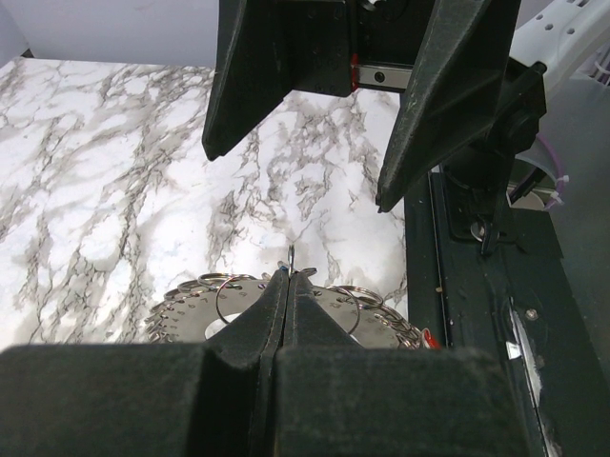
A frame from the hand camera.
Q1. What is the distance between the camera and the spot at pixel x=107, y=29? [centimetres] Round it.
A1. Around 67 centimetres

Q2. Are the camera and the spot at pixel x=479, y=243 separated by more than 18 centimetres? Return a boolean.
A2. True

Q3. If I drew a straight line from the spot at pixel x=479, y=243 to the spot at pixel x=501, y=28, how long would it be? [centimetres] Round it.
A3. Around 29 centimetres

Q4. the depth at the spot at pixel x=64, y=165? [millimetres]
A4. Around 494 millimetres

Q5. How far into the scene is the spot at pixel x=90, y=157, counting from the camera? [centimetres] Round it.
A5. Around 50 centimetres

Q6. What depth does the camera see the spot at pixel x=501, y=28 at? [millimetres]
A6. Around 146 millimetres

